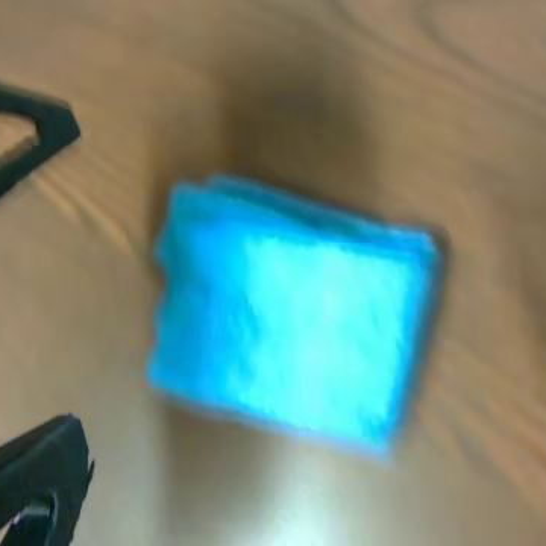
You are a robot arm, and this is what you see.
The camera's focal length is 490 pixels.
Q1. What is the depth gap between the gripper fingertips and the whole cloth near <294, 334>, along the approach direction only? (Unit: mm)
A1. 151

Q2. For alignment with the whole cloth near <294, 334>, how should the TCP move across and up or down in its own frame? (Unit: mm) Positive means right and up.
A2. -13, -68

